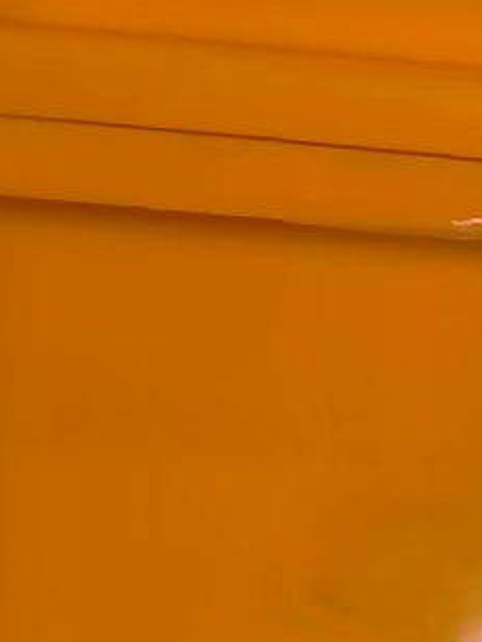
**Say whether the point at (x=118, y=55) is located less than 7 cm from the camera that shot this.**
No.

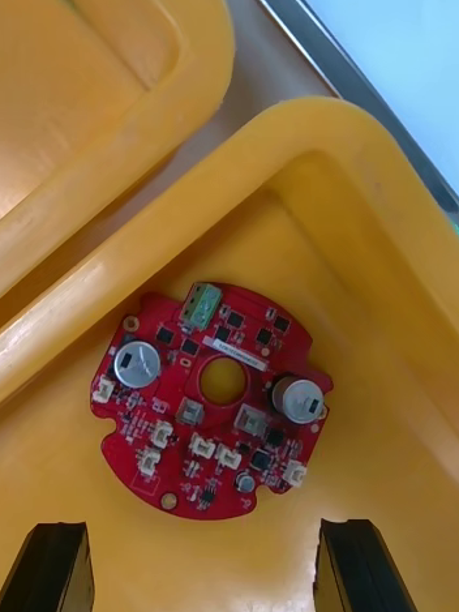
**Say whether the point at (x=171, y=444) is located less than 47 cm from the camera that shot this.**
Yes.

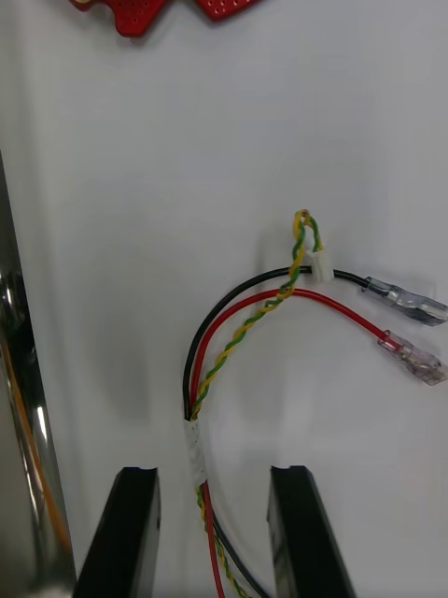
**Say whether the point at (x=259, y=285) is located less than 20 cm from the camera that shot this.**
Yes.

